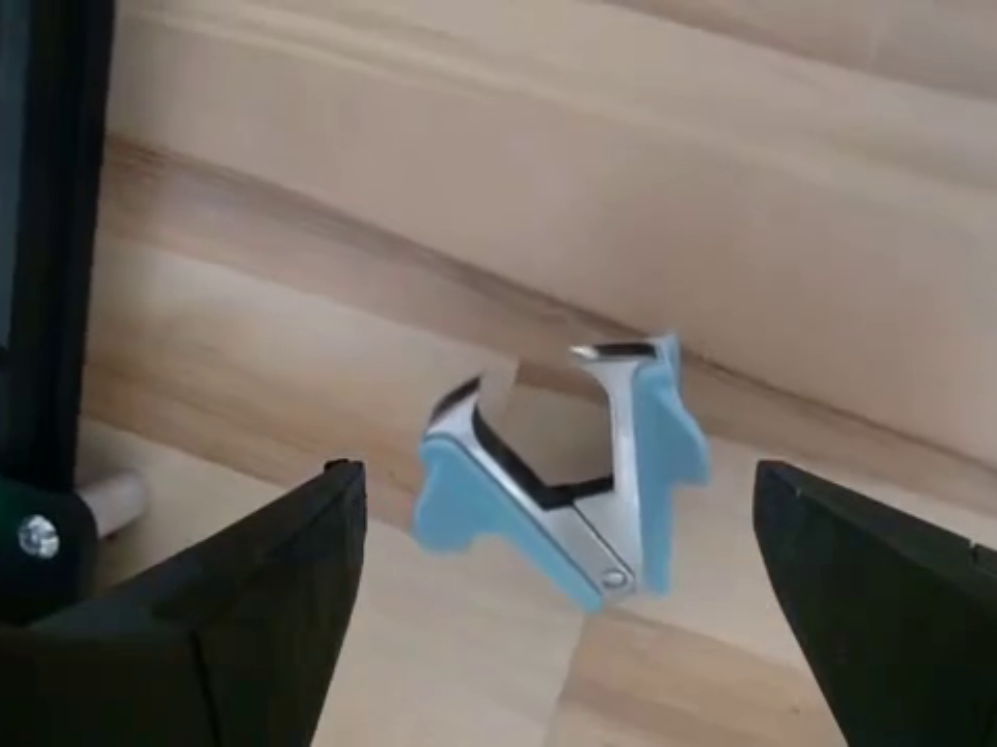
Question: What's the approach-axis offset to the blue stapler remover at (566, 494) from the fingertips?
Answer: Roughly 12 mm.

